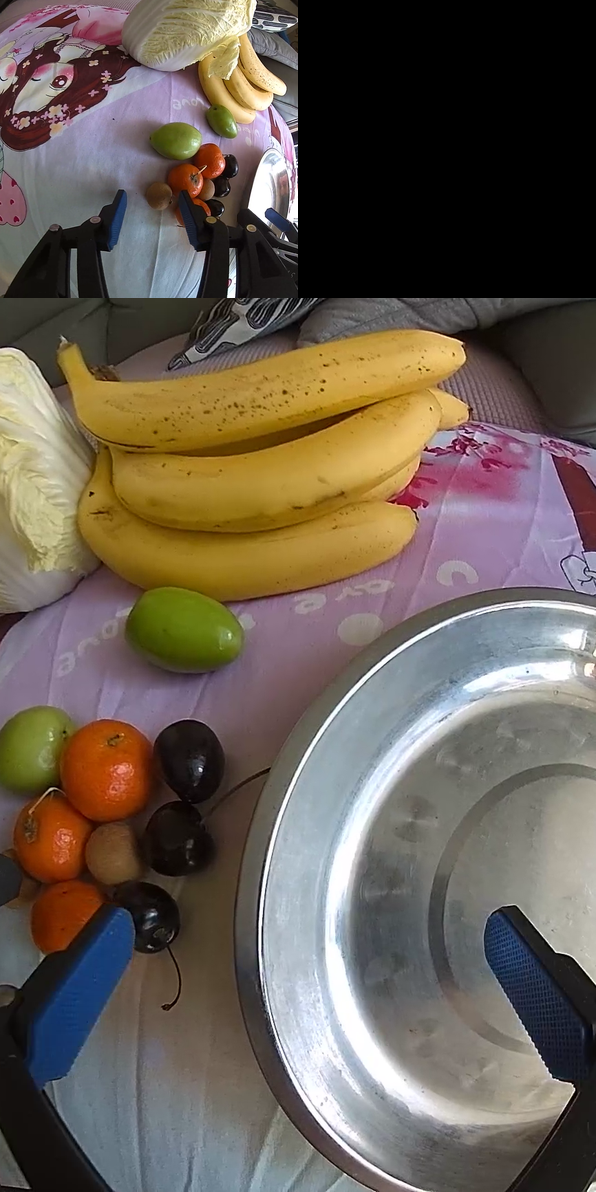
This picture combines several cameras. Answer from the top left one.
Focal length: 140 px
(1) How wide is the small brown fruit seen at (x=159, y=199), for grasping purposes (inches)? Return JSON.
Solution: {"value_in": 1.0}
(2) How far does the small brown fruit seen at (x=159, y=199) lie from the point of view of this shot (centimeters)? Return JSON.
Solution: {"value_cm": 12.4}
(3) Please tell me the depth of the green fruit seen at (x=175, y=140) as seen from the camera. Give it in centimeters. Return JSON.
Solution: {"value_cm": 12.9}
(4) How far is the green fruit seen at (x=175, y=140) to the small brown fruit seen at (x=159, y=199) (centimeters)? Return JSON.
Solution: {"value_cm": 5.6}
